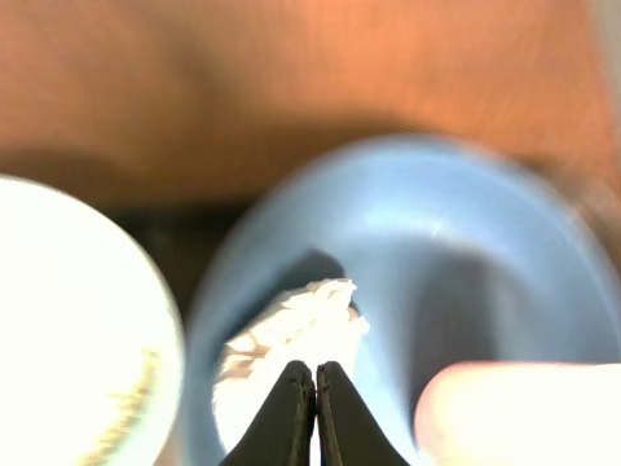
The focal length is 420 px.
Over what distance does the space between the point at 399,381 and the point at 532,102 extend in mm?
201

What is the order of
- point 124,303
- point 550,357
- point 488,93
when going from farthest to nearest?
1. point 488,93
2. point 550,357
3. point 124,303

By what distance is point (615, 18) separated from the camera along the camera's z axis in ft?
0.940

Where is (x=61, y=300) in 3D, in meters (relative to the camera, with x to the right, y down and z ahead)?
(-0.101, 0.027, 0.169)

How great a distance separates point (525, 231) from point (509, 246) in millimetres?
13

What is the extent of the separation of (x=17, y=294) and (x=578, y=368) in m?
0.212

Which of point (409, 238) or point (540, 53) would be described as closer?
point (409, 238)

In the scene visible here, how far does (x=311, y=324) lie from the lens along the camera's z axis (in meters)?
0.188

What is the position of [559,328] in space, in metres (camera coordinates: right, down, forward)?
(0.128, 0.049, 0.215)

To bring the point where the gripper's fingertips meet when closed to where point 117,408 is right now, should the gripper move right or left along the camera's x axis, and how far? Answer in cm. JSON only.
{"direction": "left", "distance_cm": 7.5}

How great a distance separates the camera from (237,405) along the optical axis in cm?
16.7

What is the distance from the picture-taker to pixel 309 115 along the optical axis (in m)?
0.230

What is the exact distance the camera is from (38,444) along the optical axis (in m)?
0.155

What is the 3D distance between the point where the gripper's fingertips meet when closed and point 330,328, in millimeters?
98

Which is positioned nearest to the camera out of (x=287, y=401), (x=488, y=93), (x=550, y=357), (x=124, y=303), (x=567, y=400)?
(x=287, y=401)

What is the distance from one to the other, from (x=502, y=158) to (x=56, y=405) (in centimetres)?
26.5

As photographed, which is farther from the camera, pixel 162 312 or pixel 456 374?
pixel 456 374

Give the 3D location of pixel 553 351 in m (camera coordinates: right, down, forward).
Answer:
(0.127, 0.062, 0.219)

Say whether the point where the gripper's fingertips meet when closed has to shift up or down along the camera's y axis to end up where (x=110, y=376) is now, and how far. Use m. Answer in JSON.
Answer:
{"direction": "down", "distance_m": 0.023}

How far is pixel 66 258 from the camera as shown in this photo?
0.166 meters

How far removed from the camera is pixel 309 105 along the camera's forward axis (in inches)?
9.12

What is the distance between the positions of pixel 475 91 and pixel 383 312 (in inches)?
6.09

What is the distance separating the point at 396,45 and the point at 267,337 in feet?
0.619

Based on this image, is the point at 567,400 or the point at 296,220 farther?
the point at 296,220

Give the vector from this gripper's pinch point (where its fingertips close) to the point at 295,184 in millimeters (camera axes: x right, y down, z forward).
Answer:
(-5, -53, 71)

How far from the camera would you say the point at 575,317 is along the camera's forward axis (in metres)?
0.209

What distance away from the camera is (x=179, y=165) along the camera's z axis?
206mm
